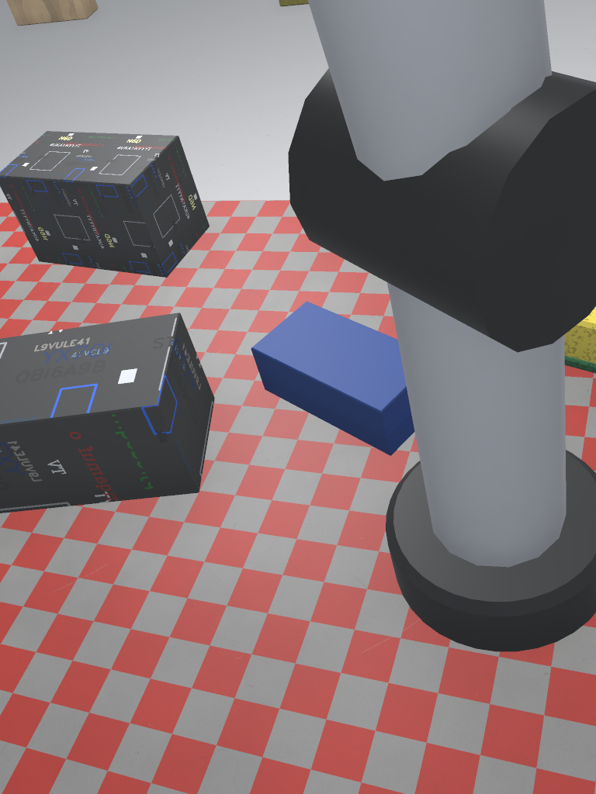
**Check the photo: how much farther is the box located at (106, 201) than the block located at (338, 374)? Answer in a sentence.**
With the block located at (338, 374) set to zero depth, the box located at (106, 201) sits at 12.8 centimetres.

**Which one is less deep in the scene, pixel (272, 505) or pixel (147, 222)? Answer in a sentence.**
Between pixel (272, 505) and pixel (147, 222), the one more in the foreground is pixel (272, 505).

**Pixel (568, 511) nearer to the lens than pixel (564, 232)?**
no

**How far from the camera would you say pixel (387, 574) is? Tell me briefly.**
The z-distance from the camera to pixel (387, 574) is 39.4 centimetres.

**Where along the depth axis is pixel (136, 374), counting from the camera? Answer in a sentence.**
From where the picture was taken, pixel (136, 374) is about 42.9 centimetres away.

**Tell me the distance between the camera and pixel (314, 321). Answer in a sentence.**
From the viewpoint of this photo, pixel (314, 321) is 48.1 centimetres away.

